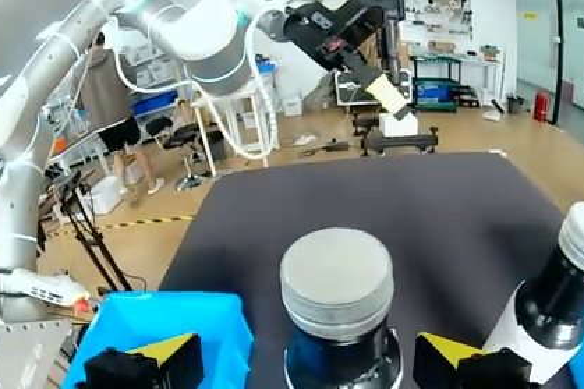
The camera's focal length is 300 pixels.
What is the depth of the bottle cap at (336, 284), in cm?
9.8
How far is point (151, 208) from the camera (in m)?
2.183
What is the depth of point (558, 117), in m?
2.861
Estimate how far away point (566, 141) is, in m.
2.555
